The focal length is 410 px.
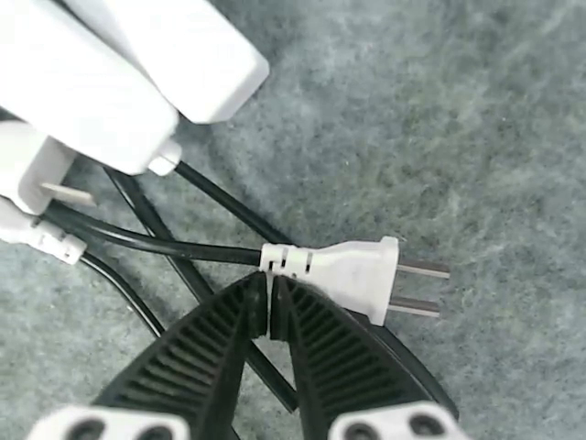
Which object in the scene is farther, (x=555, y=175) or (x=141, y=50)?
(x=555, y=175)

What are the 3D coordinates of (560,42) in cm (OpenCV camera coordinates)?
(7.2, -5.0, 11.5)

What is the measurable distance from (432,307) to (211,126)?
0.288 ft

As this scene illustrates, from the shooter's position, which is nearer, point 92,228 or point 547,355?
point 92,228

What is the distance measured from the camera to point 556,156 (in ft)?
0.41

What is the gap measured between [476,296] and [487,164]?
0.04m

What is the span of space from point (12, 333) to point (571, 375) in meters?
0.19

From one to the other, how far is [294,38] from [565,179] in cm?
9.1

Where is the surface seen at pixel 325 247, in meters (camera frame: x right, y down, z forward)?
(0.007, 0.008, 0.129)

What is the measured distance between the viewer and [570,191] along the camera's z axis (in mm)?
127

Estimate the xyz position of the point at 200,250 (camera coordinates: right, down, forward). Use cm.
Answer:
(-3.0, 0.9, 12.1)

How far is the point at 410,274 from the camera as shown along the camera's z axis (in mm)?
133

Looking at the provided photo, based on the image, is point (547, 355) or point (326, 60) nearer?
point (326, 60)

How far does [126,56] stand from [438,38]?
0.08 meters

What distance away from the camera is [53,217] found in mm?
119

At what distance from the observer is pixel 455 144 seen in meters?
0.12

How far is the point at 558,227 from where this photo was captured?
130mm

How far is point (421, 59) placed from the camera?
0.379ft

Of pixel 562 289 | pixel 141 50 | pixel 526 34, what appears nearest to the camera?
pixel 141 50

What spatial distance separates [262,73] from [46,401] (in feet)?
0.43

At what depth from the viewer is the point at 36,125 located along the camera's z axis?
8.6cm

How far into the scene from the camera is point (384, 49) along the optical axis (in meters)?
0.12

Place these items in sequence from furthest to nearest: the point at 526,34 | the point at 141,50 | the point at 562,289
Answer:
the point at 562,289
the point at 526,34
the point at 141,50
